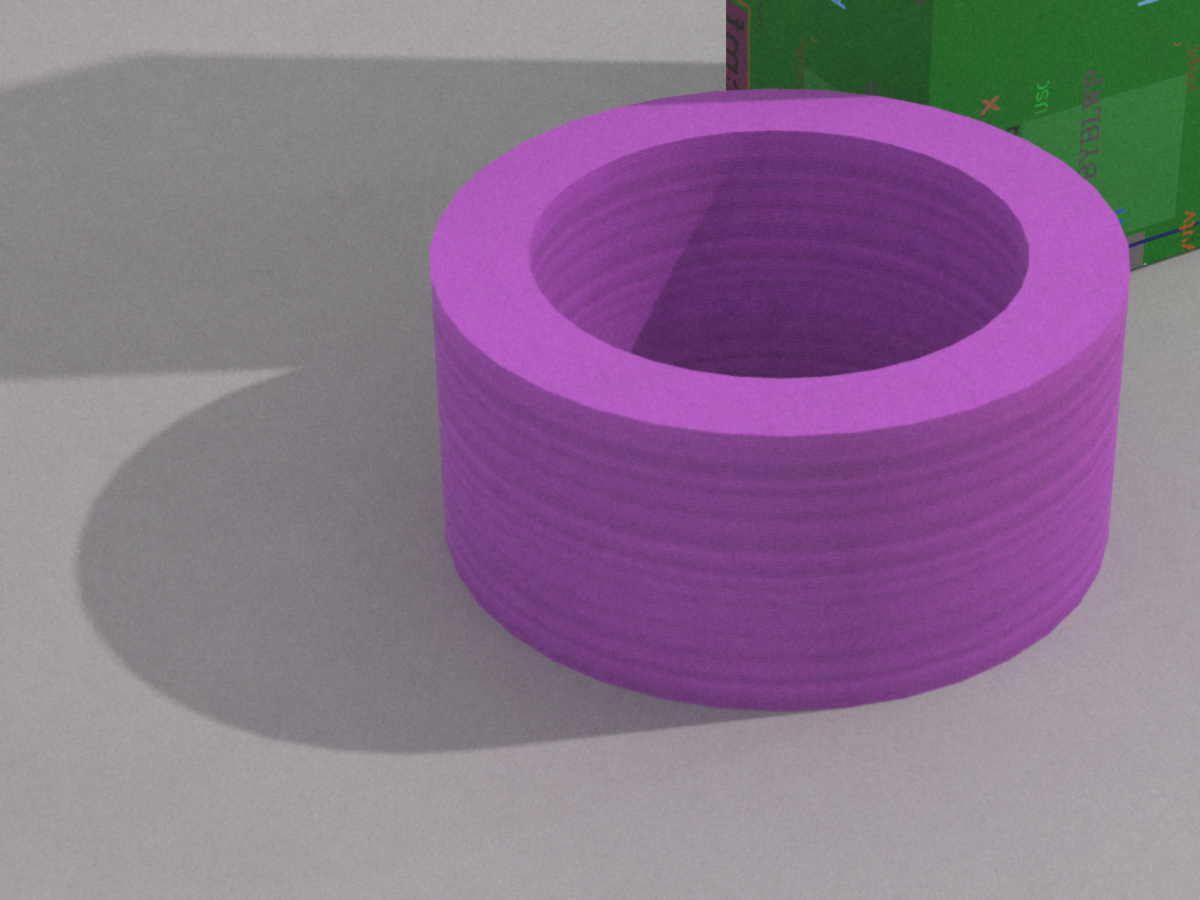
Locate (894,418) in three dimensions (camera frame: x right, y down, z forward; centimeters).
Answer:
(4.1, -0.4, 43.8)

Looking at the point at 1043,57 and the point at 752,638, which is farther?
the point at 1043,57

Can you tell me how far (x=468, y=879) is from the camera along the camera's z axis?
0.432 m

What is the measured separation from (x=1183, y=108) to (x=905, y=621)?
0.141 meters

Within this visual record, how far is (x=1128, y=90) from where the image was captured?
544mm

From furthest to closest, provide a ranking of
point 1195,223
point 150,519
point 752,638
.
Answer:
point 1195,223, point 150,519, point 752,638

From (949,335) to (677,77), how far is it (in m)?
0.138

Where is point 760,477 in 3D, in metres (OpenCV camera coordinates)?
(0.022, 0.004, 0.439)

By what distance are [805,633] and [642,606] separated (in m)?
0.024

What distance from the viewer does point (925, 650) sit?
0.460 m

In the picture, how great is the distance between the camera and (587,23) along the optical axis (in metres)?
0.656

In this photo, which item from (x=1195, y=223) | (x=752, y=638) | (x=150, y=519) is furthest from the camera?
(x=1195, y=223)

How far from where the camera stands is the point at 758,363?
0.535 metres

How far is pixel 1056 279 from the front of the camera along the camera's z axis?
0.469m

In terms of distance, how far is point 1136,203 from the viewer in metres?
0.558

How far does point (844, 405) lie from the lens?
44.1cm

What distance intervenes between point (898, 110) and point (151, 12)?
0.689 ft

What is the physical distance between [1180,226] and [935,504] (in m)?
0.141

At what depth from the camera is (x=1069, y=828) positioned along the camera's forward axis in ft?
1.437

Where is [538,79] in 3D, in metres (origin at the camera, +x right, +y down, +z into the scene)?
(-0.012, -0.075, 0.635)

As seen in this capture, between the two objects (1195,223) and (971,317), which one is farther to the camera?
(1195,223)
